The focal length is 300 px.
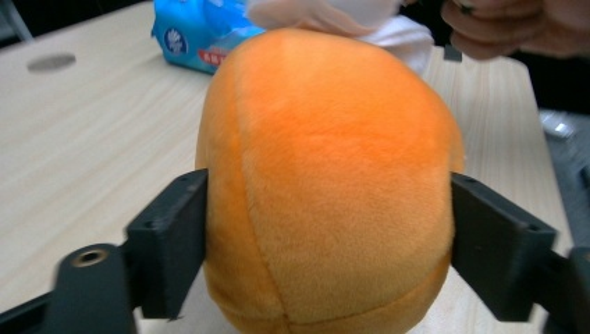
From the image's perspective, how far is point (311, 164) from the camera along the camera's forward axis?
70 millimetres

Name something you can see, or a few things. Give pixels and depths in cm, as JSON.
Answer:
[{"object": "ball", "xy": [327, 181], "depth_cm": 6.9}]

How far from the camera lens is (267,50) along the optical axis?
3.47 inches

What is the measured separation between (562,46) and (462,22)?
65mm

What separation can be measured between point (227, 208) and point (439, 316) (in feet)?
0.44

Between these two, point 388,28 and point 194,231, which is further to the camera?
point 388,28

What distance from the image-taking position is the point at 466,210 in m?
0.08

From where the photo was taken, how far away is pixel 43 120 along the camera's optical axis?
0.27 metres

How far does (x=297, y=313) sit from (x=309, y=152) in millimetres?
36

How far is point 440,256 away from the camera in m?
0.08

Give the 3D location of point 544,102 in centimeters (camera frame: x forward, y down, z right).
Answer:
(124.1, -27.0, 103.5)

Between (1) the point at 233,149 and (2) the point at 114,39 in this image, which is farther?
(2) the point at 114,39

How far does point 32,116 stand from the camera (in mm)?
275

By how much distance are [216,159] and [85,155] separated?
213mm

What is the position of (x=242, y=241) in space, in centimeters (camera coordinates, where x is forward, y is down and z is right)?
(7.1, 1.7, -1.2)

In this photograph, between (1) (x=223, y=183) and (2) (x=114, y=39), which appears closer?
(1) (x=223, y=183)

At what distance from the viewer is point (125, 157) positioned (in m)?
0.23

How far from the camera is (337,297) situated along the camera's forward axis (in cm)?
6.6
